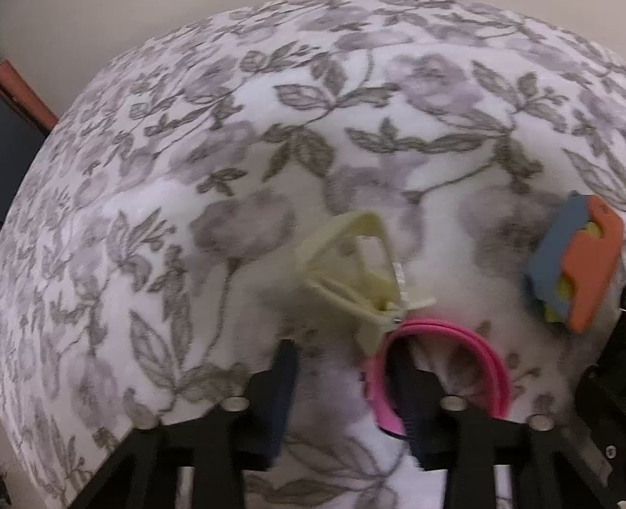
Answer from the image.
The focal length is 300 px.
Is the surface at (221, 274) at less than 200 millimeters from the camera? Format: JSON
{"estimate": true}
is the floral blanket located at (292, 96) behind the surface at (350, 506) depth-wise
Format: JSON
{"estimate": true}
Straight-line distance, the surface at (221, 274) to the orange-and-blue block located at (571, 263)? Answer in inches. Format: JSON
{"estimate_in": 6.8}
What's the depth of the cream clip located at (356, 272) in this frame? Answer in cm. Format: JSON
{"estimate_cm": 13.1}
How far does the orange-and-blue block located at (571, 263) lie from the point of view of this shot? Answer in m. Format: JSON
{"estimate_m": 0.093}
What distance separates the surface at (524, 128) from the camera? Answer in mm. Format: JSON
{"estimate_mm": 142}
